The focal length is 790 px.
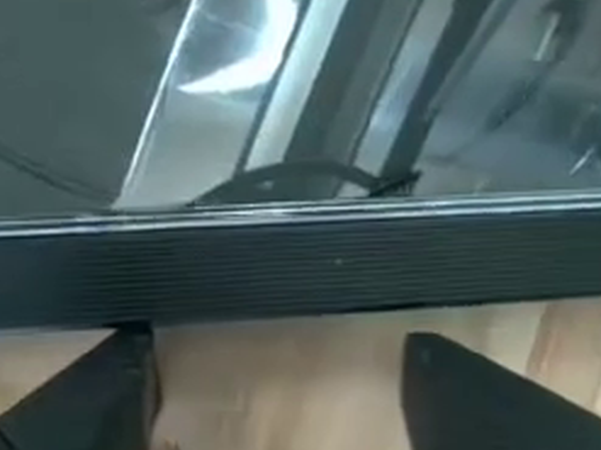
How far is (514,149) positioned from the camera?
0.111 meters

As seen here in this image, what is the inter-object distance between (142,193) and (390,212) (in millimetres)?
32

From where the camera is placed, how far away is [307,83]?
0.351 feet

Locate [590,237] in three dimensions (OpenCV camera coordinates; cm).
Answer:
(3.7, 0.2, 10.5)

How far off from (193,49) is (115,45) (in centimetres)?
1.0

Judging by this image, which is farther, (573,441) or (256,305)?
(256,305)

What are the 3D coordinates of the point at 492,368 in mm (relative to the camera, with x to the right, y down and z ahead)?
(22, 17, 94)

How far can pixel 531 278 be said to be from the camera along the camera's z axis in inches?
4.04

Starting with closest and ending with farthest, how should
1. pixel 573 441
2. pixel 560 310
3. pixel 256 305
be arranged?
pixel 573 441
pixel 256 305
pixel 560 310

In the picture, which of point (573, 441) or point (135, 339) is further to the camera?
point (135, 339)

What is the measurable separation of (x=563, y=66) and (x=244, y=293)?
0.184 ft

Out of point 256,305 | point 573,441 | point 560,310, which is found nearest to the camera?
point 573,441

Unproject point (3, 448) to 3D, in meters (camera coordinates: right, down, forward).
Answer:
(-0.026, 0.020, 0.067)

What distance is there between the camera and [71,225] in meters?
0.094

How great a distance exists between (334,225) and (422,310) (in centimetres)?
2.1

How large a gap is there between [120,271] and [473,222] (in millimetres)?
45

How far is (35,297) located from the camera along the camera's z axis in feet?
0.301

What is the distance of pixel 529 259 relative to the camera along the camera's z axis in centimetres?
10.3

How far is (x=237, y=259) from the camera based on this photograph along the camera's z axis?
0.097m

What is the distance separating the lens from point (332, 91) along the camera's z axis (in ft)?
0.353

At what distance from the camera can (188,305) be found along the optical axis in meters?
0.095

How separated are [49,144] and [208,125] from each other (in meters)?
0.021
